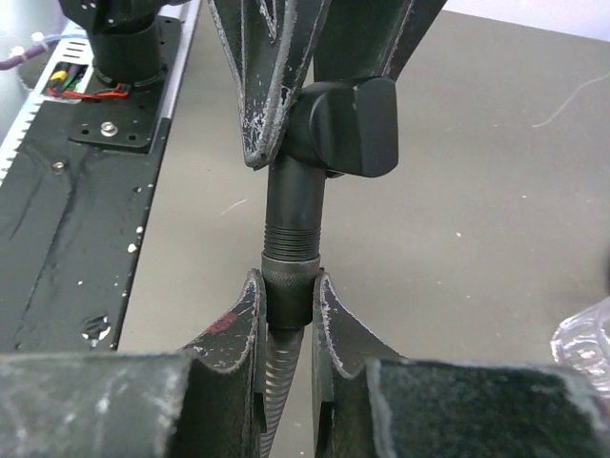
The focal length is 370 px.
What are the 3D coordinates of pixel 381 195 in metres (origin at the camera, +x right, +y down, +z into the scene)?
(0.076, -0.036, 0.368)

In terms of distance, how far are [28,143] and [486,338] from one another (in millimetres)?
428

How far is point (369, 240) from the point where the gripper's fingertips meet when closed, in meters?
0.201

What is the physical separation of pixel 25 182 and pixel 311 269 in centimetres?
29.2

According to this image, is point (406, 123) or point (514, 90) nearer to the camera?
point (406, 123)

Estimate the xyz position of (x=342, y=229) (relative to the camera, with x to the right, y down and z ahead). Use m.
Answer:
(0.034, -0.002, 0.340)

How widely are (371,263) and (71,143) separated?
287 mm

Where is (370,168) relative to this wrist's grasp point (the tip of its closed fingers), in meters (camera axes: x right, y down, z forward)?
(0.020, -0.036, -0.053)

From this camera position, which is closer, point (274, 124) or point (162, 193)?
point (274, 124)

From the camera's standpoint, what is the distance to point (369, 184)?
0.373m

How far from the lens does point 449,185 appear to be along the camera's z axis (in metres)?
0.391

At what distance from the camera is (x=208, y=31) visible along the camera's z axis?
1.470ft

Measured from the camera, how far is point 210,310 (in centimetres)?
28.3

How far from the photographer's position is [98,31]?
30.5cm

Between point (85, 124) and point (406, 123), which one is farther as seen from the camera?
point (406, 123)

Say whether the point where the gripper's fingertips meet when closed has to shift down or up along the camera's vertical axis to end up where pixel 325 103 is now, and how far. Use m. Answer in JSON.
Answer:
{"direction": "up", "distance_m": 0.054}

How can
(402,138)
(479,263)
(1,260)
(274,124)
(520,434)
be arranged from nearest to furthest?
(520,434) < (274,124) < (1,260) < (479,263) < (402,138)

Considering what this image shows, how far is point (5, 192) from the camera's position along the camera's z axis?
0.295 meters

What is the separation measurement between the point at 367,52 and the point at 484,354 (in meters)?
0.277

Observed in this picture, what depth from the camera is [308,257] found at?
0.131 metres

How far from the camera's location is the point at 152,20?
0.331 metres

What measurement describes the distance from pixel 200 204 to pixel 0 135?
18.6cm

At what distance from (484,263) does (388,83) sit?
30.4cm

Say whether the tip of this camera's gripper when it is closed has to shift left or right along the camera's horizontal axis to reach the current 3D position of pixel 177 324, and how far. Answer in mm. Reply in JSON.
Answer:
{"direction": "left", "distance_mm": 90}

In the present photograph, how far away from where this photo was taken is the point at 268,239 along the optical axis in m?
0.132

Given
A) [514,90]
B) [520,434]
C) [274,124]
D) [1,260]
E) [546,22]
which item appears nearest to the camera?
[520,434]

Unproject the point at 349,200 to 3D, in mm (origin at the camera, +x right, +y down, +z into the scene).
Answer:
(43, -30, 358)
